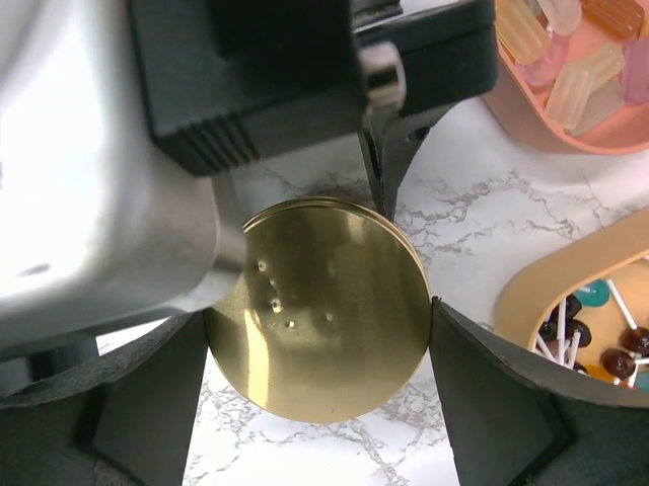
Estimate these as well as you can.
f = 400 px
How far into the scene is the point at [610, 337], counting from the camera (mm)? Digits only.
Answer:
204
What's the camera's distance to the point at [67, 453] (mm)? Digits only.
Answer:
64
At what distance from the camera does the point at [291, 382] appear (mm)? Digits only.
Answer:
142
